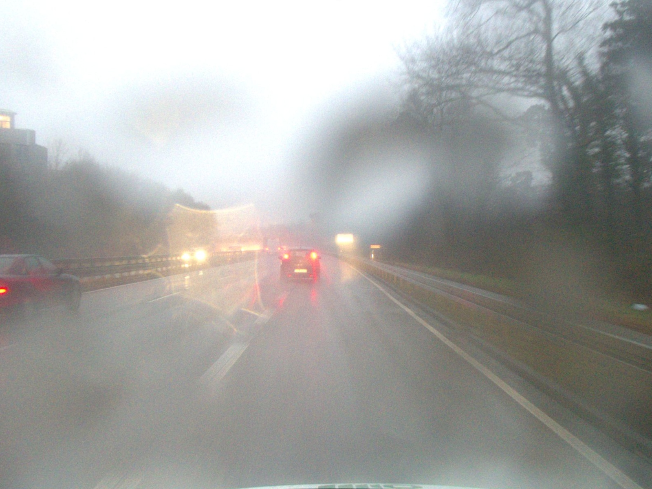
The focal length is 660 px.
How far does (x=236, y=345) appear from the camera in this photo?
9.90 metres

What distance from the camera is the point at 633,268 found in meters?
19.0

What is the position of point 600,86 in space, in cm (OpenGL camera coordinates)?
(1123, 617, -2677)

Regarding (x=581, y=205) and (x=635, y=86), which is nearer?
(x=635, y=86)

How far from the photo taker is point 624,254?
20.9 meters

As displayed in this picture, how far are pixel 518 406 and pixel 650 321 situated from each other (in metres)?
9.28

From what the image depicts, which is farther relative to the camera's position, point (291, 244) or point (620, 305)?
point (291, 244)

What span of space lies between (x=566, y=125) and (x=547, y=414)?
89.6 ft

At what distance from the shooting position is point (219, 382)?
7368 mm

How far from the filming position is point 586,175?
29317 millimetres

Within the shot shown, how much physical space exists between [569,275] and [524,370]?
1712 centimetres

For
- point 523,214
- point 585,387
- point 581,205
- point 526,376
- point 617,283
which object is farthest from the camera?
point 523,214

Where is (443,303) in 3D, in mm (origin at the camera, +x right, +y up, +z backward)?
(2959, -1426, -16594)

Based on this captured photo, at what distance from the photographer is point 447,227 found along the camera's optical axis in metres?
50.2

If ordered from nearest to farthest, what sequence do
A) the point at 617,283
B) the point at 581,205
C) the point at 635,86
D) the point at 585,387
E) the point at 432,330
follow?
the point at 585,387 < the point at 432,330 < the point at 617,283 < the point at 635,86 < the point at 581,205

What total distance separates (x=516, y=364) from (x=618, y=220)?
85.0ft

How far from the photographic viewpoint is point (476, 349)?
9947 mm

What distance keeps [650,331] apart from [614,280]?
7.91m

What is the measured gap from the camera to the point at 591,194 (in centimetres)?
3527

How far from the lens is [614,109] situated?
3170cm

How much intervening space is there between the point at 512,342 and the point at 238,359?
4103mm

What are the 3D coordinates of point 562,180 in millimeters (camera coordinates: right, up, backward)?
(11165, 2893, -30930)

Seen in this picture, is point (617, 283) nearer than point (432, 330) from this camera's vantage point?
No
